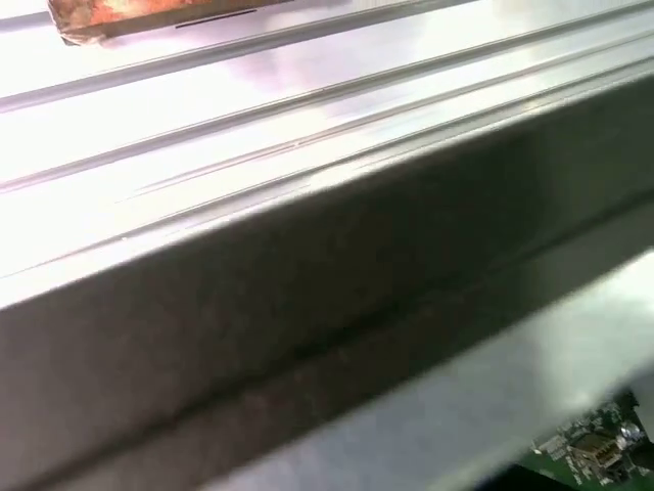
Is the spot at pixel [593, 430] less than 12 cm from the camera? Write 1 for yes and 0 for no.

0

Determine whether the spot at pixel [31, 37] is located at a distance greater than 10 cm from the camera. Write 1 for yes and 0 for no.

1

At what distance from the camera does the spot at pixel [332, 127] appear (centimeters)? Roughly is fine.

22

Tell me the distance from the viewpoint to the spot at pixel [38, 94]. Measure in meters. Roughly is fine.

0.19

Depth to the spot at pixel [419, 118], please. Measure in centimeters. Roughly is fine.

23

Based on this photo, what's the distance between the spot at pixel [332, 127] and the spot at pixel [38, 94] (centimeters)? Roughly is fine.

14

